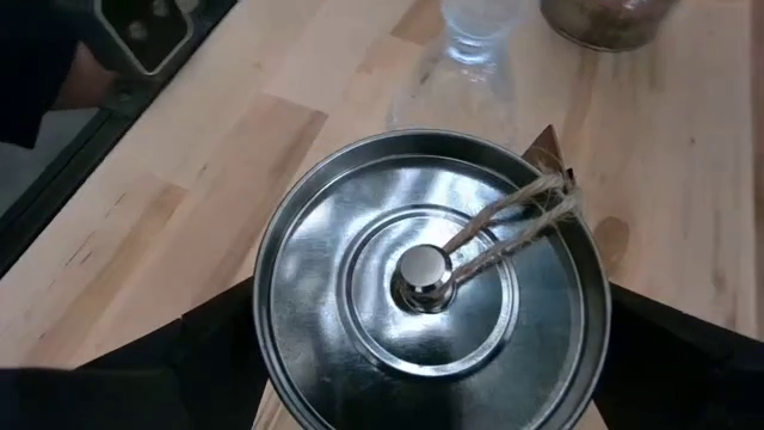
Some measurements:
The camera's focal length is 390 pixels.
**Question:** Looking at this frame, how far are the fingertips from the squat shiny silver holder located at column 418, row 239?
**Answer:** 24 mm

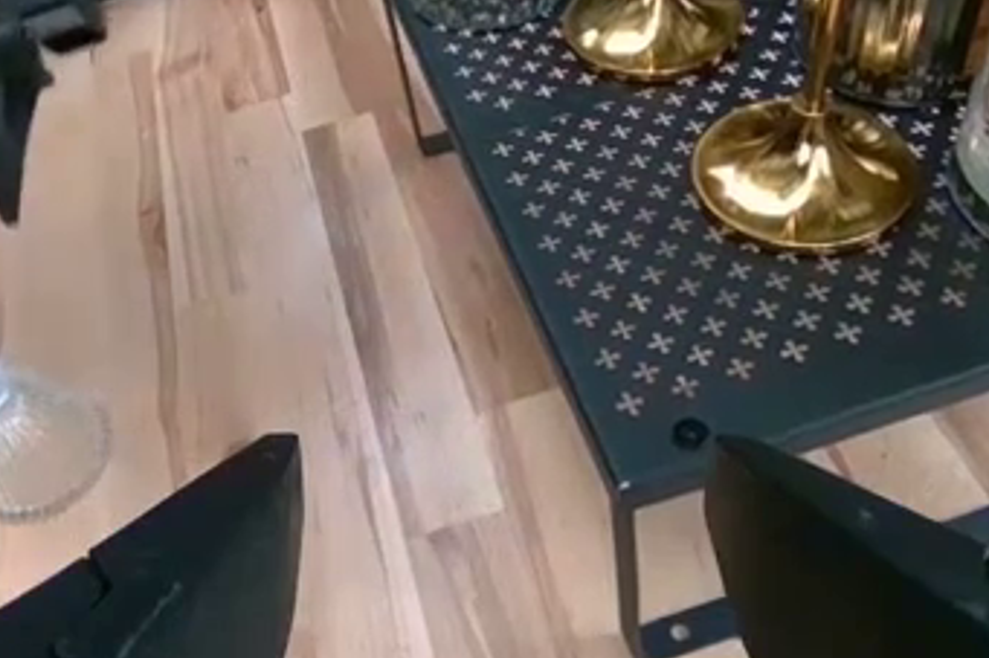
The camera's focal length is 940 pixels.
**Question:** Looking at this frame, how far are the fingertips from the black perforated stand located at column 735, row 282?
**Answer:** 185 mm

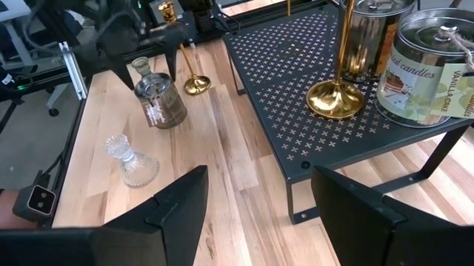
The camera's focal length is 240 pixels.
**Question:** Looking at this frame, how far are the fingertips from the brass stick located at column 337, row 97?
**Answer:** 209 mm

